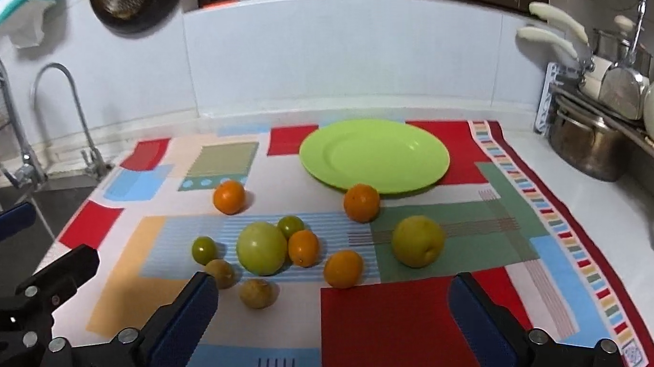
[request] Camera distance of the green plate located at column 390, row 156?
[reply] Approximately 43.2cm.
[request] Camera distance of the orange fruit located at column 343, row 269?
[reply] Approximately 24.0cm.
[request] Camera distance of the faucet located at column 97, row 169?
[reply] Approximately 44.2cm.
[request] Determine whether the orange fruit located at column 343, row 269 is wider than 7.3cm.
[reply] No.
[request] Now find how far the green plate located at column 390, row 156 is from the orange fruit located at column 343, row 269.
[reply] Approximately 23.8cm.
